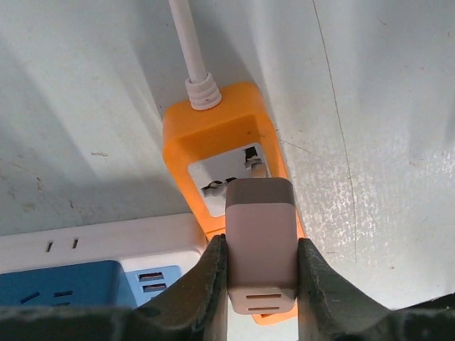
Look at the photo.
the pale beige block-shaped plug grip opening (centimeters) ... 2.5
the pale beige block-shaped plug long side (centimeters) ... 5.2
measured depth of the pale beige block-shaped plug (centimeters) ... 12.8
